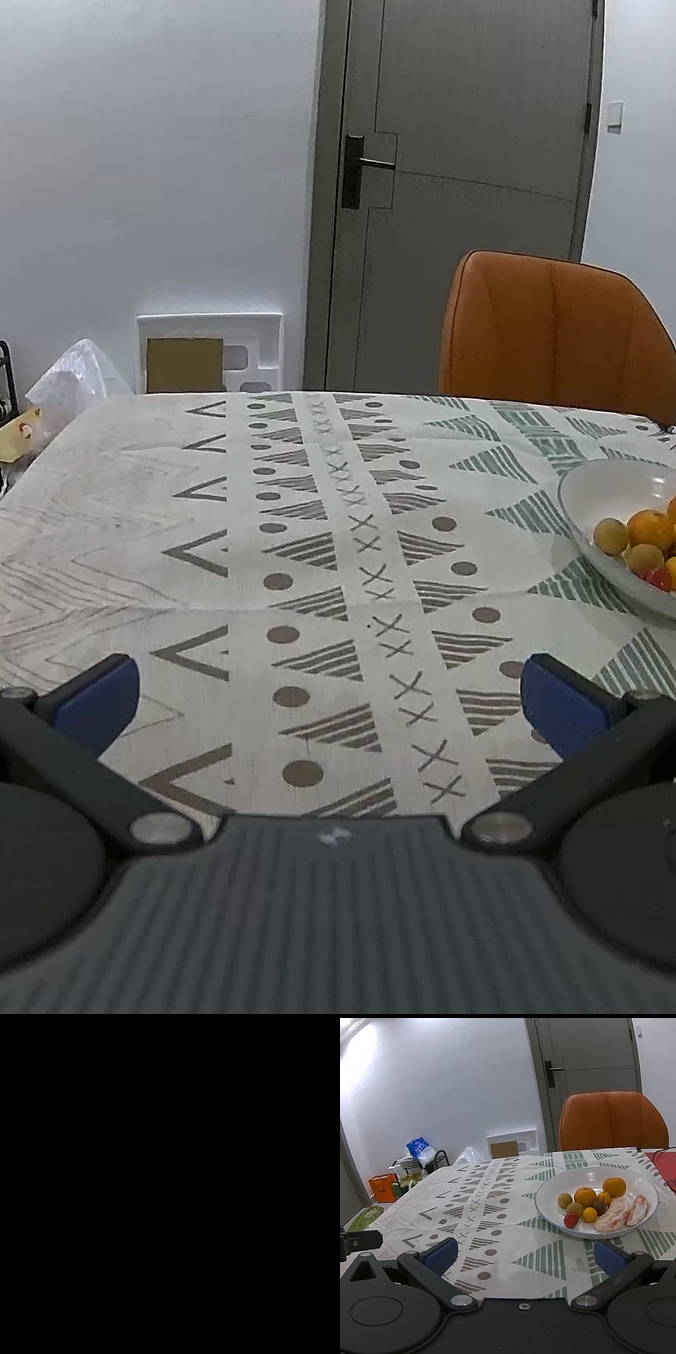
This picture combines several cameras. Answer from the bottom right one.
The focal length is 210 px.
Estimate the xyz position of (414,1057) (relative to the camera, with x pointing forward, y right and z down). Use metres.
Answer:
(1.684, -0.954, -1.268)

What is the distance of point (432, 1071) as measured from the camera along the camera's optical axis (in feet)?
5.67

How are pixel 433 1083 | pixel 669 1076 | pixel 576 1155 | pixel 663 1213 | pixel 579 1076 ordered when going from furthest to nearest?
pixel 433 1083 > pixel 579 1076 > pixel 669 1076 > pixel 576 1155 > pixel 663 1213

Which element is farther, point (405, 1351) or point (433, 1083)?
point (433, 1083)

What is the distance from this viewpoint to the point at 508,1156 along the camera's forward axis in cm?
190.3

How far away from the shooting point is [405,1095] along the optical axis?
1890 mm

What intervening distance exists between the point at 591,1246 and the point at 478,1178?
38.0 centimetres

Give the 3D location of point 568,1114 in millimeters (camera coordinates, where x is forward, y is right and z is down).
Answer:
(774, 233, -283)

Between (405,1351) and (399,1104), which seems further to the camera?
(399,1104)

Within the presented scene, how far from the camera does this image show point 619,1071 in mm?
1385

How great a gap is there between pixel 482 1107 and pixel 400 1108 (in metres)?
0.95

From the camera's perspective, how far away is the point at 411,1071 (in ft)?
5.76

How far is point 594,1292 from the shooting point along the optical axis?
58 mm

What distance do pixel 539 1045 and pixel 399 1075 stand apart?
1431mm

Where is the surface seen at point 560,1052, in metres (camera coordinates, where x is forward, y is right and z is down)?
(1.437, 0.407, -1.092)

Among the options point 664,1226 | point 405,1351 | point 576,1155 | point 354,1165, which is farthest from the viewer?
point 354,1165

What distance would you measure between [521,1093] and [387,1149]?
169.4 centimetres

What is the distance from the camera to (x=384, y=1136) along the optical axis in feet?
7.10

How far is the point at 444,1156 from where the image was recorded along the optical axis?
2.05 meters

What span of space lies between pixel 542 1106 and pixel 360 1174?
8.027ft

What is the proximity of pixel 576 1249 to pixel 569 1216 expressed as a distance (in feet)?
0.17

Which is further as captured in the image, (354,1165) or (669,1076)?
(354,1165)

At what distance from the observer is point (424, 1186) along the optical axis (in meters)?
0.63
